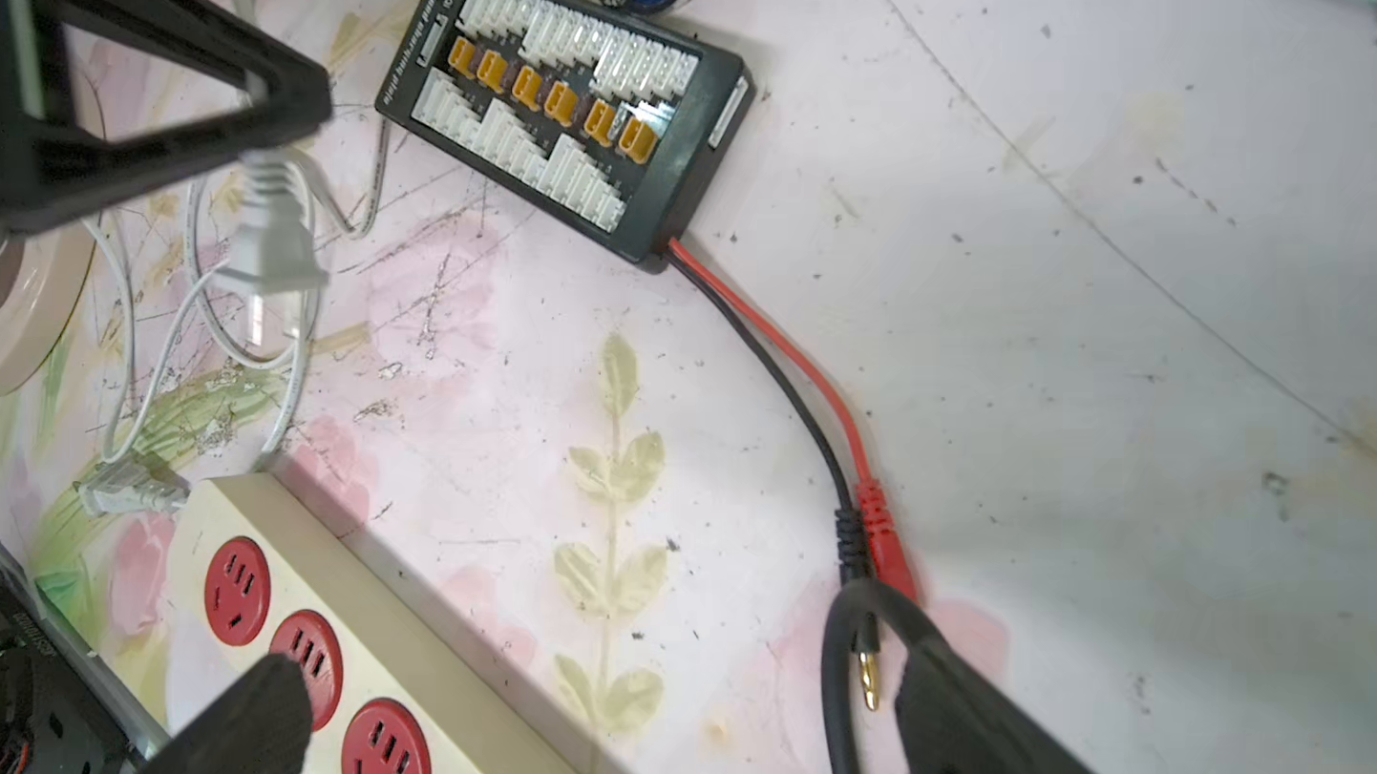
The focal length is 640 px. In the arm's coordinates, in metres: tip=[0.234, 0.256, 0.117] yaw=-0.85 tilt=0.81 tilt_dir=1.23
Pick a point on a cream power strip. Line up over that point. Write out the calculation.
Cream power strip: pixel (402, 629)
Spot straight below the gripper: (764, 577)
Error right in the picture ≈ -0.129 m
Error up in the picture ≈ -0.025 m
Picture right, in the arm's axes = (cos(yaw), sin(yaw)) = (cos(-0.85), sin(-0.85)) = (0.660, -0.751)
Picture up, in the arm's axes = (-sin(yaw), cos(yaw)) = (0.751, 0.660)
Move = error right × picture right + error up × picture up = -0.129 × (0.660, -0.751) + (-0.025) × (0.751, 0.660) = (-0.104, 0.080) m
New position = tip + move = (0.234, 0.256) + (-0.104, 0.080) = (0.130, 0.336) m
Length of the move = √((-0.104)² + 0.080²) = 0.131 m
Already lined up (within 0.02 m)? 0.131 ≥ 0.02, so no
